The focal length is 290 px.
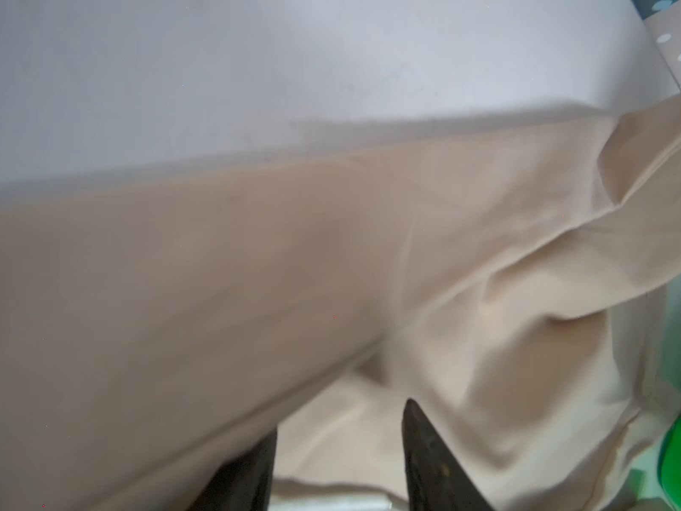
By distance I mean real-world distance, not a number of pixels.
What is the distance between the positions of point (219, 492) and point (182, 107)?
91 millimetres

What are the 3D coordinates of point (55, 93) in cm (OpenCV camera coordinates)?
(-7.0, -3.7, 6.8)

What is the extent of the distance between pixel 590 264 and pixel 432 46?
116 millimetres

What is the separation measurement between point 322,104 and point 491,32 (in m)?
0.092

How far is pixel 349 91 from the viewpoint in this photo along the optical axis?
10.2 centimetres

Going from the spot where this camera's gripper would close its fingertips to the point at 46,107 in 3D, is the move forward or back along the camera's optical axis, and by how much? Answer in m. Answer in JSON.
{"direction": "back", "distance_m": 0.027}

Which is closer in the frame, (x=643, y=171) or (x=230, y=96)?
(x=230, y=96)

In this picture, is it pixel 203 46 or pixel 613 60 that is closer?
pixel 203 46

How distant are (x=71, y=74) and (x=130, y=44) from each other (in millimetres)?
16

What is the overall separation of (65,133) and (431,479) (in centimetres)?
11.9

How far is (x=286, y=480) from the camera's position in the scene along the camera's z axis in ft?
0.380

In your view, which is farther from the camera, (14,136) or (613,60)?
(613,60)

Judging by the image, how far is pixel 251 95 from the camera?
0.291ft

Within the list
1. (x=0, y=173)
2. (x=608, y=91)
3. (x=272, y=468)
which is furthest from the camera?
(x=608, y=91)

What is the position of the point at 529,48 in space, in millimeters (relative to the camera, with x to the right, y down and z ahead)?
(93, -95, 140)

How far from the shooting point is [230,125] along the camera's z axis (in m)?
0.087

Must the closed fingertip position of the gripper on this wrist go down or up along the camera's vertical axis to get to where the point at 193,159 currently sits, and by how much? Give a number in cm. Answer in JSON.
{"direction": "up", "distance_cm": 7.6}

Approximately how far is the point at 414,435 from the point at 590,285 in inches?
4.53

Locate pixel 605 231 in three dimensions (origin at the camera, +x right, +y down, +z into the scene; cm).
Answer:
(12.6, -1.1, 13.7)

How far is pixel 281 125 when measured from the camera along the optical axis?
0.308 ft

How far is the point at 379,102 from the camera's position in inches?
4.24

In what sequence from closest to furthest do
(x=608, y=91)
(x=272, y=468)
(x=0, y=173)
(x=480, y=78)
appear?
(x=0, y=173) → (x=272, y=468) → (x=480, y=78) → (x=608, y=91)

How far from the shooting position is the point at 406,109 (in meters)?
0.113

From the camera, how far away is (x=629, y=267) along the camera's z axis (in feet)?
0.441

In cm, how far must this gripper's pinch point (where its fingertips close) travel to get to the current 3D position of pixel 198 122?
9.5

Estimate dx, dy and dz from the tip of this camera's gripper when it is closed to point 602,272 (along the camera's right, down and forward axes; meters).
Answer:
(0.123, -0.042, 0.039)

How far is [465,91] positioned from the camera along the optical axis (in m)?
0.124
